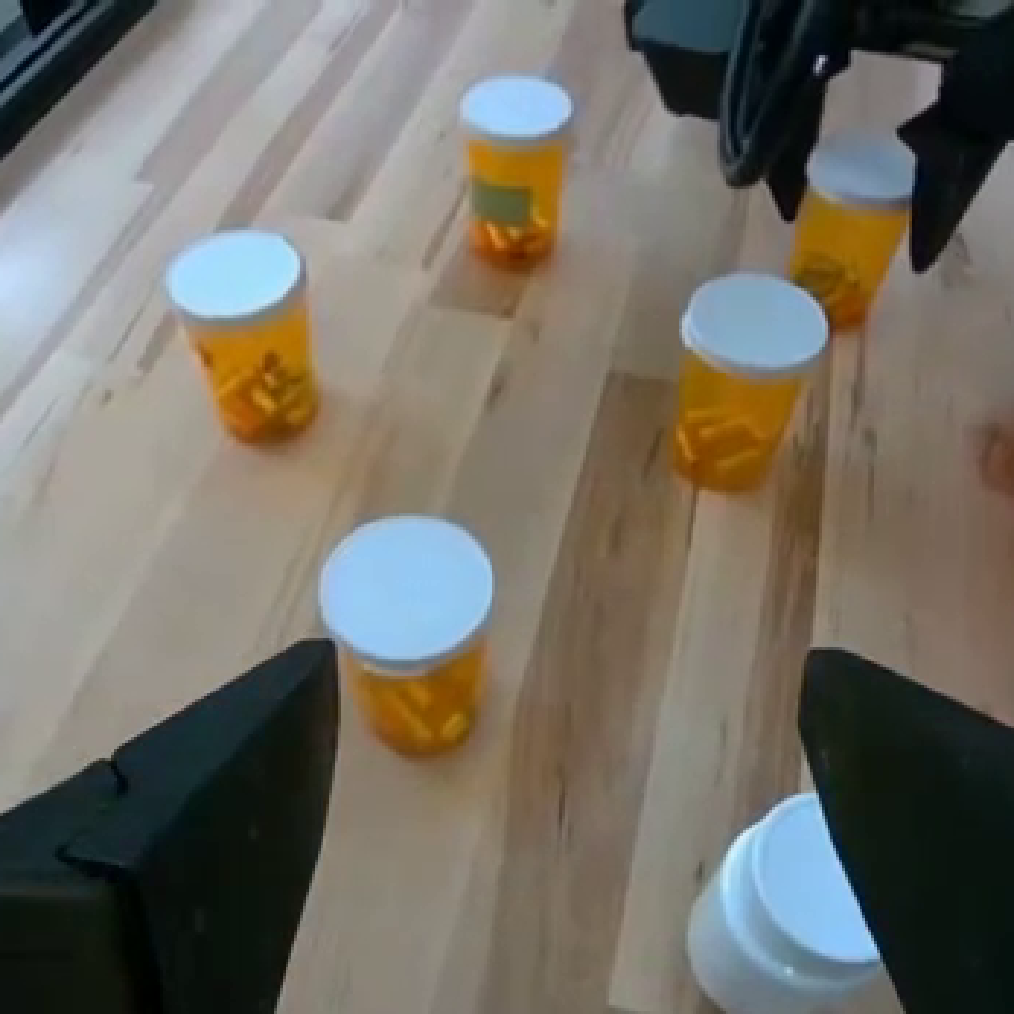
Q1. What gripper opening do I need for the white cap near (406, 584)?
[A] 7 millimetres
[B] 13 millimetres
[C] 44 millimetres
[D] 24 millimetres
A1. C

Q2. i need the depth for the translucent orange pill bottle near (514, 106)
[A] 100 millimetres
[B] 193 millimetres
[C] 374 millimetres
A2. C

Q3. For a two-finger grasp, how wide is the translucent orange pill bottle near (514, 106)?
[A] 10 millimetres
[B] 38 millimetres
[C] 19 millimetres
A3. B

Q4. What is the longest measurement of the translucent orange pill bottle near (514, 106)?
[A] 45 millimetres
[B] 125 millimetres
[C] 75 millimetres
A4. C

